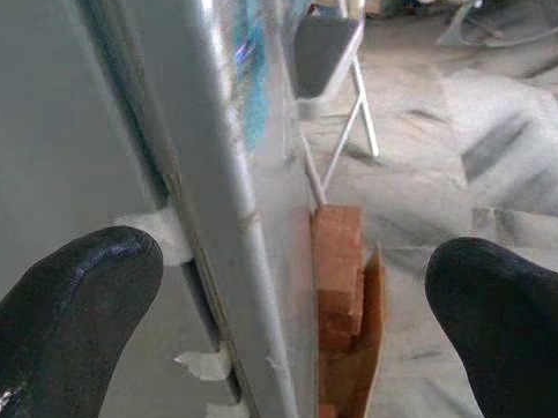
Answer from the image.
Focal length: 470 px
distance camera the point at (25,9)
Report lengths in millimetres. Number only.
155
What depth would a depth sensor at the camera report for the point at (196,254) (millimetres)? Number only.
244
What's the distance to the point at (169,118) from the camera position (millimetres)? Number only.
185
